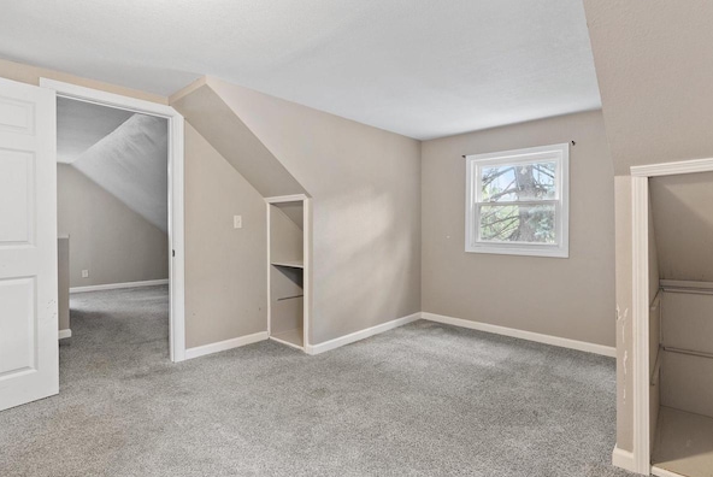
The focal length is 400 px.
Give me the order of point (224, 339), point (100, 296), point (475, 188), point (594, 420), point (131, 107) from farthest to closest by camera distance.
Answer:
point (100, 296)
point (475, 188)
point (224, 339)
point (131, 107)
point (594, 420)

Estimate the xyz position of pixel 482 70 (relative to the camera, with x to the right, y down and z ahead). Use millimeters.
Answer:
(828, -1105, 2623)

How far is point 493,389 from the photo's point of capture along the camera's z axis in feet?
8.94

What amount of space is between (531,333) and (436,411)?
1.93 metres

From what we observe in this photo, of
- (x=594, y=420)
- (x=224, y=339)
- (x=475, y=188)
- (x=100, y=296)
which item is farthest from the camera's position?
(x=100, y=296)

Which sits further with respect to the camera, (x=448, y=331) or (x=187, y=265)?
(x=448, y=331)

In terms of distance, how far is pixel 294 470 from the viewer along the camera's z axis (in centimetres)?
183

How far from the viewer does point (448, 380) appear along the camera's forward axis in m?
2.91

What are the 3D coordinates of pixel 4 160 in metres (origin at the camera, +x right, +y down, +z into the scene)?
(-2.12, -0.47, 2.39)

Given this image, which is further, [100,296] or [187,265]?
[100,296]

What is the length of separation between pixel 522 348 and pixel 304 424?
2269 mm

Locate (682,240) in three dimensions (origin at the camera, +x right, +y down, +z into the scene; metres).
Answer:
(1.68, 0.01, 2.07)

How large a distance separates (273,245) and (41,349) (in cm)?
195

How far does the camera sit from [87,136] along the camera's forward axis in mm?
4967

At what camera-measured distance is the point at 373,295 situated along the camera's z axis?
4.13 meters

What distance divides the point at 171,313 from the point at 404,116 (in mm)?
2648

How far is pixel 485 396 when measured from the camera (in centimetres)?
261

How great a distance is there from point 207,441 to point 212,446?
0.20ft

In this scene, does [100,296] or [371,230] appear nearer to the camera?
[371,230]

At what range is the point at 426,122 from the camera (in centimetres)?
387

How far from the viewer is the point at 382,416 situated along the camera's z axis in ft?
7.72

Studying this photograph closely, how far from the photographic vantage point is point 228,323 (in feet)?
11.9

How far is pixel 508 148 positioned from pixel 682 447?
2787 millimetres
